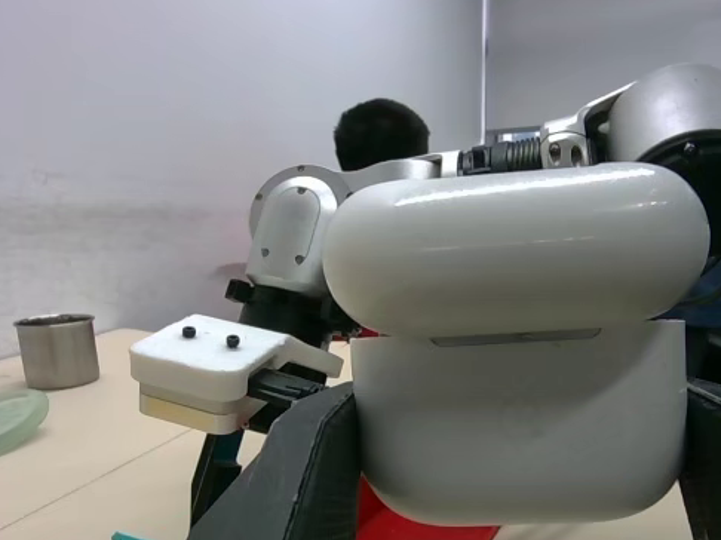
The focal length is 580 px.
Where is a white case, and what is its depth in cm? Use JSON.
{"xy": [517, 353], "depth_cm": 8.6}
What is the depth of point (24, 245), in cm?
81.7
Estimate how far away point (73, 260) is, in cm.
88.8
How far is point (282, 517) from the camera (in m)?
0.062
